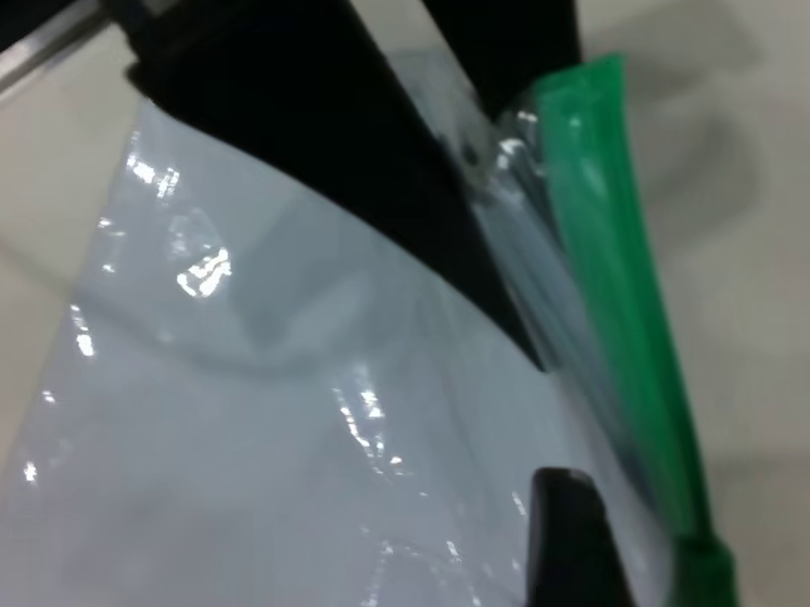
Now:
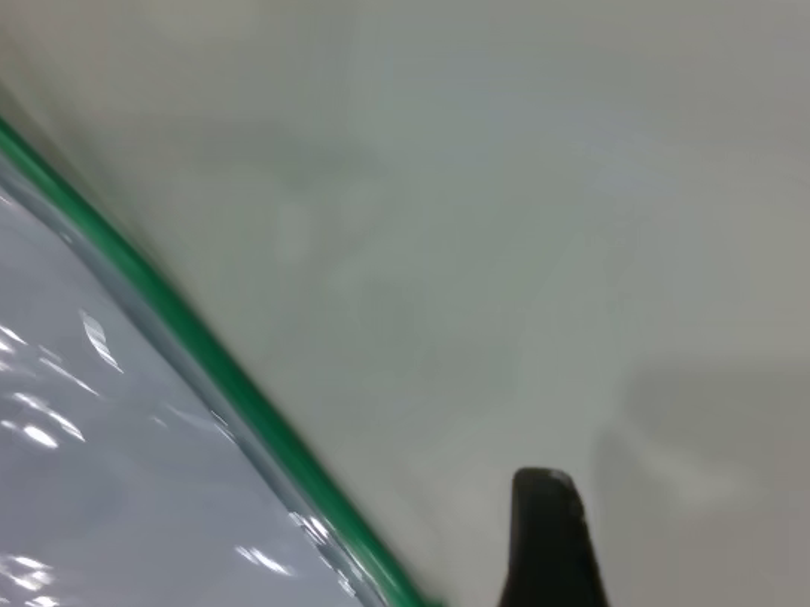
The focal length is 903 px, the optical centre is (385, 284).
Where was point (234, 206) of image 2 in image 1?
out of view
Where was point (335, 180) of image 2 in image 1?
out of view
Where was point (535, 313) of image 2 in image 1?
out of view
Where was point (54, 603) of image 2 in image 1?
out of view
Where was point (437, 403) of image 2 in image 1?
out of view
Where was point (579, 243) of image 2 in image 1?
out of view
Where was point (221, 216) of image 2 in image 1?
out of view
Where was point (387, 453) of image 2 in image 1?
out of view
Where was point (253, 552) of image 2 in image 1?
out of view
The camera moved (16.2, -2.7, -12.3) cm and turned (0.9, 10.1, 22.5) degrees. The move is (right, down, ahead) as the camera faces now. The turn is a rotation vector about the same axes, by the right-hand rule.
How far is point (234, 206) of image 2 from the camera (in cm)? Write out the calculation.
Match in image 1: out of view, so can't triangulate
Depth ≈ 35.0 cm
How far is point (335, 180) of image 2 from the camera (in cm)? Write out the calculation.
Match in image 1: out of view, so can't triangulate
Depth ≈ 34.4 cm
